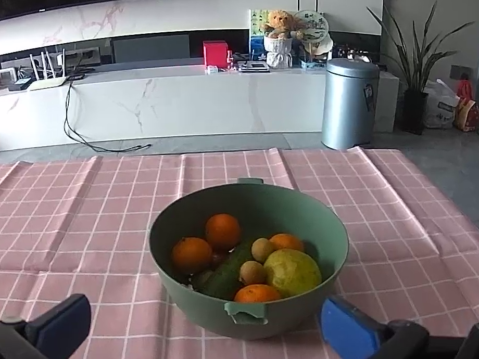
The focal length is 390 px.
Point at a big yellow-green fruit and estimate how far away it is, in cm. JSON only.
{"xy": [292, 272], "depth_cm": 35.2}
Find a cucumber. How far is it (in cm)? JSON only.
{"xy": [223, 284], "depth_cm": 35.8}
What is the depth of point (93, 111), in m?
1.799
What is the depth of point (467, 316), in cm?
34.8
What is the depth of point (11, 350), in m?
0.073
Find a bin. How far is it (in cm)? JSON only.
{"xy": [350, 96], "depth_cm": 155.3}
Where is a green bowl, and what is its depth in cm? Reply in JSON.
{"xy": [266, 211], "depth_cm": 45.6}
